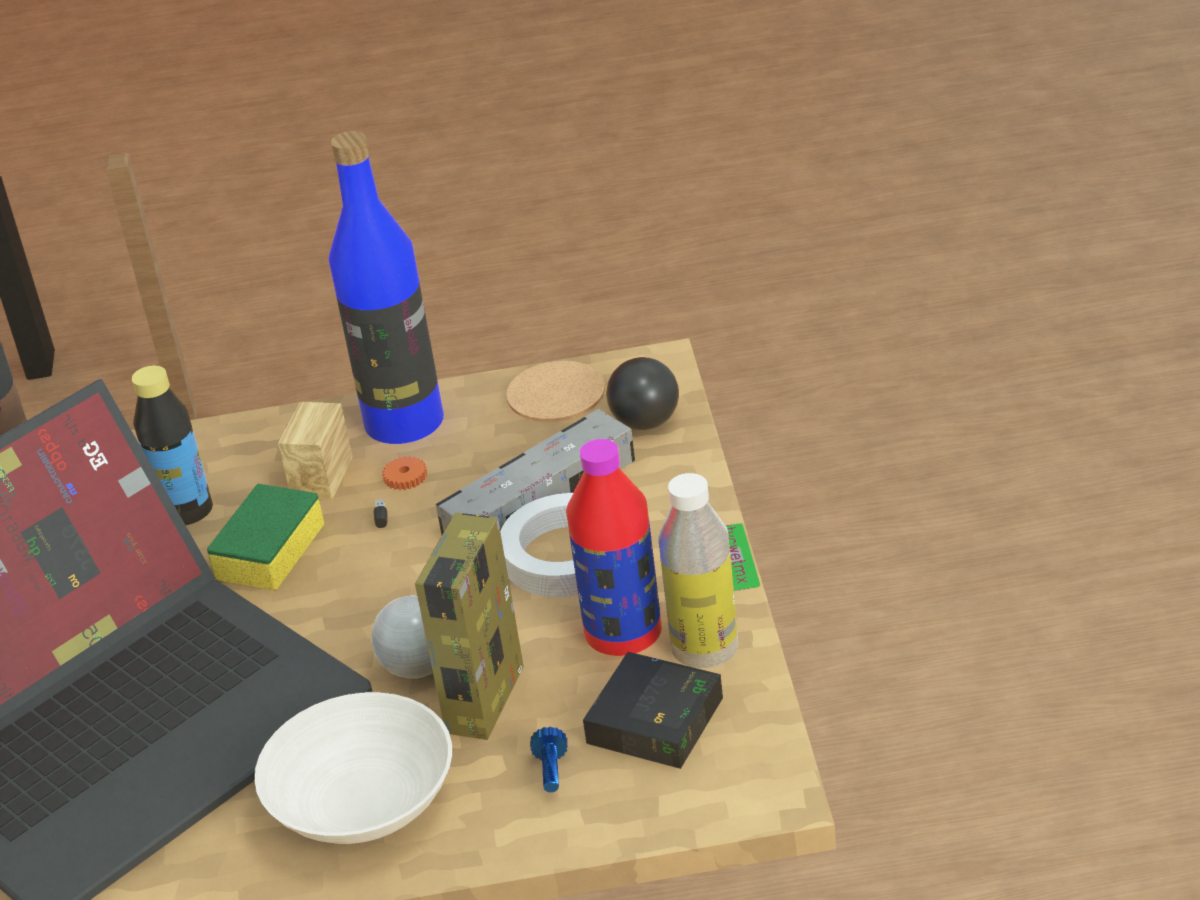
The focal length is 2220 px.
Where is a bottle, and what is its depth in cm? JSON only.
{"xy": [381, 307], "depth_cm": 197.1}
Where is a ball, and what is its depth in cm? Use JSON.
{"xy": [642, 393], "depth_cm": 199.4}
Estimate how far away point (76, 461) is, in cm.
185.4
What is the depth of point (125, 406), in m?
3.45
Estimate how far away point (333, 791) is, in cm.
170.4
